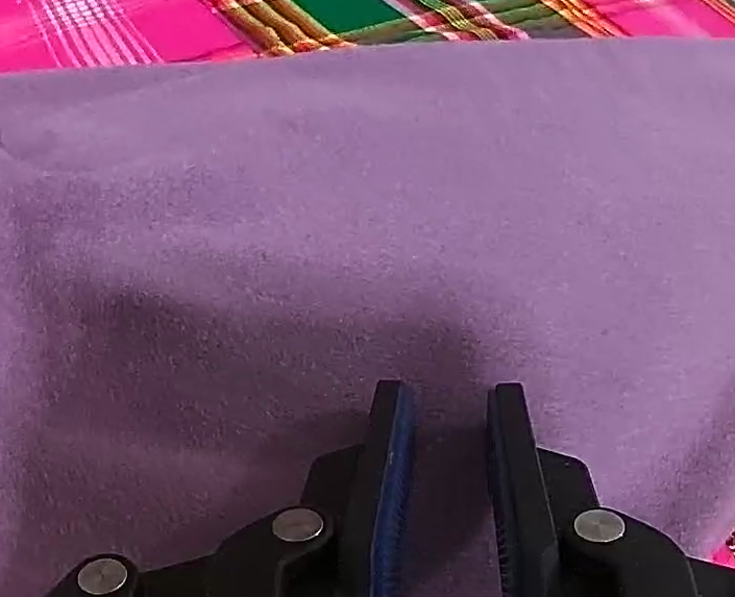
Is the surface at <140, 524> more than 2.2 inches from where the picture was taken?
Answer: yep
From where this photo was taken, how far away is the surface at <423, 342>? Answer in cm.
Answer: About 13.7 centimetres.
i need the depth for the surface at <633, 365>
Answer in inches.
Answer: Approximately 5.7 inches.
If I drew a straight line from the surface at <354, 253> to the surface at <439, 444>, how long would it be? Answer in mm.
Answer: About 46 millimetres, straight-line.
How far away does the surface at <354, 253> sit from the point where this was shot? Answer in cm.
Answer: The camera is 14.4 centimetres from the surface at <354, 253>.
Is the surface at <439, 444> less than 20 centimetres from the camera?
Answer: yep
